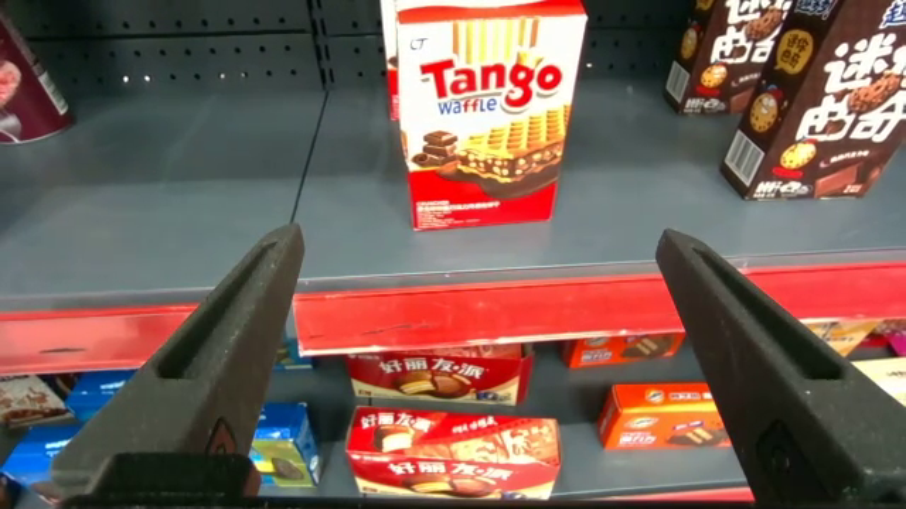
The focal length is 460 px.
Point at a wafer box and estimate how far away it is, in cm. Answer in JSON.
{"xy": [489, 51], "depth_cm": 23.9}
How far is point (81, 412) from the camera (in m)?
0.522
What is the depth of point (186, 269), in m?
0.290
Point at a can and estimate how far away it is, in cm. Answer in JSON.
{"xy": [36, 115], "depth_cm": 38.9}
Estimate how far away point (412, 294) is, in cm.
27.9
